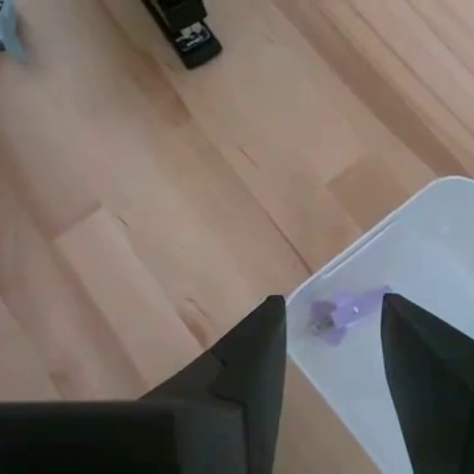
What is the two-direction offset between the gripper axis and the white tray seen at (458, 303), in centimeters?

Go 10.2 cm to the right and 9.0 cm down.

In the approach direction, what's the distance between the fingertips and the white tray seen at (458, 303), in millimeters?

About 168 mm.

